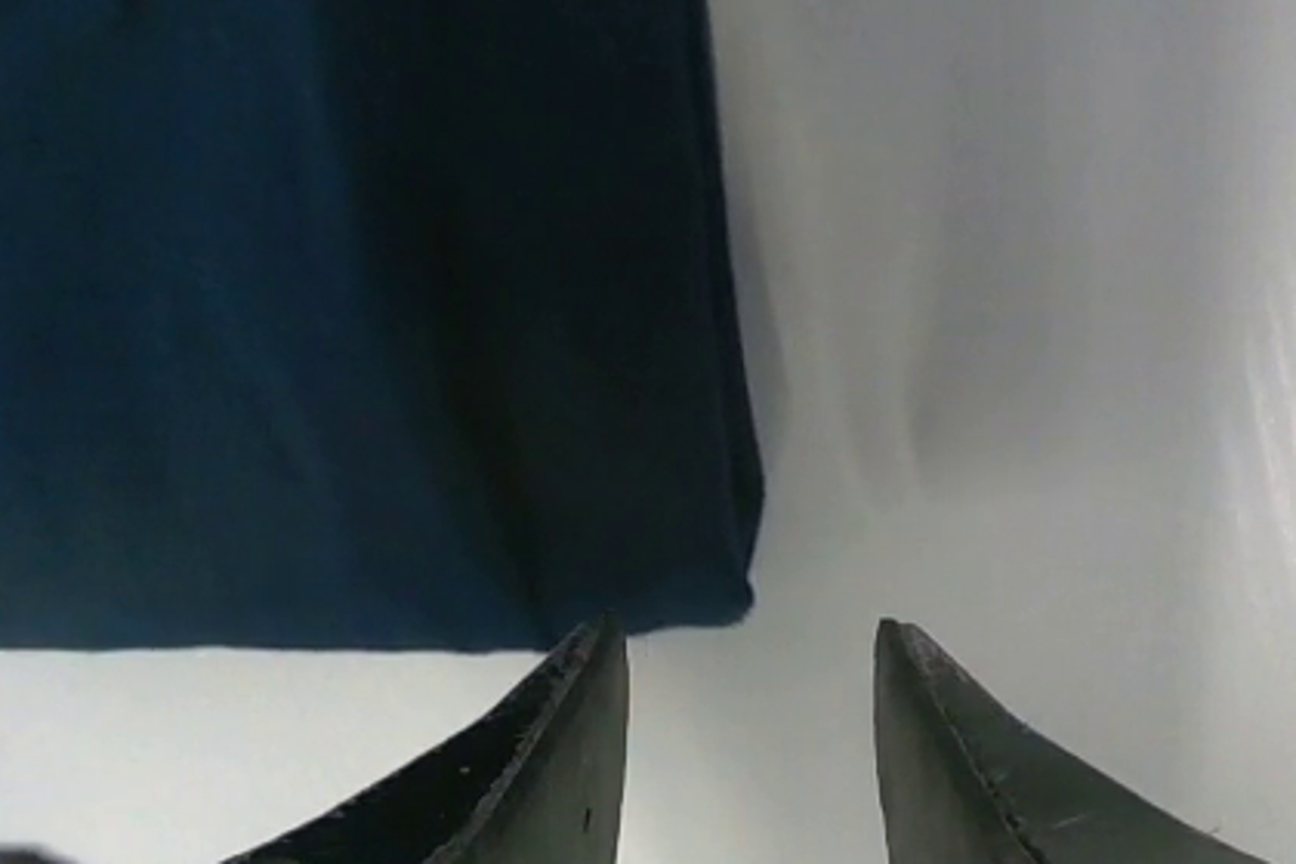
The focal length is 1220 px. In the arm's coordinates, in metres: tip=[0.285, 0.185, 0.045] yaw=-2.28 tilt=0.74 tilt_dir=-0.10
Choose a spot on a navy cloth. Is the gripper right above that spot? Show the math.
Navy cloth: at (245, 263)
Where the gripper would land: (838, 554)
Error right in the picture ≈ -0.087 m
Error up in the picture ≈ 0.040 m
Picture right, in the arm's axes = (cos(yaw), sin(yaw)) = (cos(-2.28), sin(-2.28)) = (-0.651, -0.759)
Picture up, in the arm's axes = (-sin(yaw), cos(yaw)) = (0.759, -0.651)
Move = error right × picture right + error up × picture up = -0.087 × (-0.651, -0.759) + 0.040 × (0.759, -0.651) = (0.087, 0.040) m
New position = tip + move = (0.285, 0.185) + (0.087, 0.040) = (0.372, 0.225) m
Length of the move = √(0.087² + 0.040²) = 0.096 m
Lined up (within 0.02 m)? 0.096 ≥ 0.02, so no
